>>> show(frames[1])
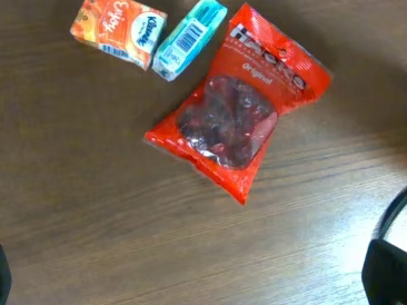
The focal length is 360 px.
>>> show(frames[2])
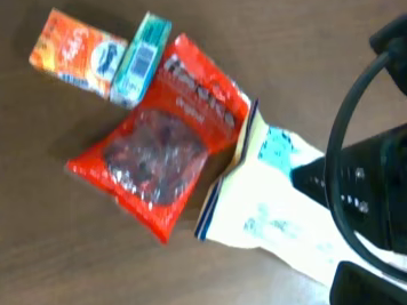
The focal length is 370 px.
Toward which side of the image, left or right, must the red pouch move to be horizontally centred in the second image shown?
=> Right
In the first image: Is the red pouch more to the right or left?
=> Right
